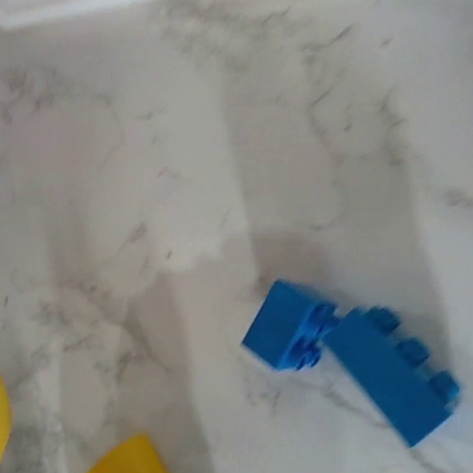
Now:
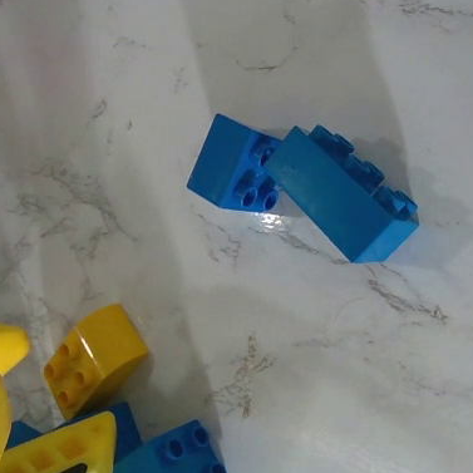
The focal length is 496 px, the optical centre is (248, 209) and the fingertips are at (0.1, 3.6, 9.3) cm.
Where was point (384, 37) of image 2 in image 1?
[430, 219]
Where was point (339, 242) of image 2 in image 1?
[395, 425]
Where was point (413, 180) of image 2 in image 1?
[455, 359]
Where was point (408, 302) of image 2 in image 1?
out of view
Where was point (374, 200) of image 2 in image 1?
[429, 387]
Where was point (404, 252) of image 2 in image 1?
[446, 427]
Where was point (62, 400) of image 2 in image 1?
out of view
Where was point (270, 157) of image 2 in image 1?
[328, 329]
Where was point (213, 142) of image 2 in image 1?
[272, 306]
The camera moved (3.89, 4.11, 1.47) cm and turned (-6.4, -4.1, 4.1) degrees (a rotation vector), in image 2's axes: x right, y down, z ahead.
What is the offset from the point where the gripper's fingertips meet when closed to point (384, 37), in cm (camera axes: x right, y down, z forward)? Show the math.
Match in image 1: (430, 219)
Lens distortion: small
Corrected for the turn = (430, 219) rotated by (6.4, 4.1, -4.1) degrees = (471, 148)
Parallax in y = 148 - 37 = 111 px
Pixels from centre = 148 - 209 = -61 px
Depth = (focal length · move down - pixels from centre · move ahead) / parallax = (496 · 4.11 - (-61) · 1.47) / 111 = (2038.56 - (-89.67)) / 111 = 2128.23 / 111 = 19.2 cm
Right of the camera = (x - centre x) · depth / focal length = (384 - 248) · 19.2 / 496 = 5.3 cm
Down from the camera = (y - centre y) · depth / focal length = (37 - 209) · 19.2 / 496 = -6.7 cm
Offset = (right, down, depth) - fingertips = (5.3, -6.7, 19.2) - (0.1, 3.6, 9.3) = (5.2, -10.3, 9.9) cm
Is that point where the fingertips would close? no
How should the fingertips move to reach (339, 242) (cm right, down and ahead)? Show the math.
Match in image 1: (395, 425)
Lens distortion: small
Corrected for the turn = (395, 425) rotated by (6.4, 4.1, -4.1) degrees = (441, 354)
Parallax in y = 354 - 242 = 112 px
Pixels from centre = 354 - 209 = 145 px
Depth = (focal length · move down - pixels from centre · move ahead) / parallax = (496 · 4.11 - 145 · 1.47) / 112 = (2038.56 - 213.15) / 112 = 1825.41 / 112 = 16.3 cm
Right of the camera = (x - centre x) · depth / focal length = (339 - 248) · 16.3 / 496 = 3.0 cm
Down from the camera = (y - centre y) · depth / focal length = (242 - 209) · 16.3 / 496 = 1.1 cm
Offset = (right, down, depth) - fingertips = (3.0, 1.1, 16.3) - (0.1, 3.6, 9.3) = (2.9, -2.5, 7.0) cm
Is that point where the fingertips would close? no
